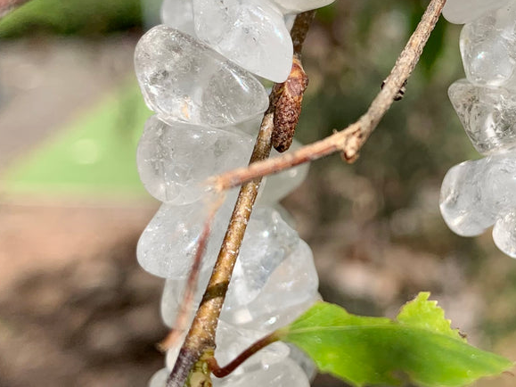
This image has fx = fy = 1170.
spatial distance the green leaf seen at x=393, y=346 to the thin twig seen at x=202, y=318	2.3 centimetres.
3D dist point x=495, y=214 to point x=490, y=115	0.9 centimetres.
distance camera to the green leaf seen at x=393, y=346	9.9 centimetres.
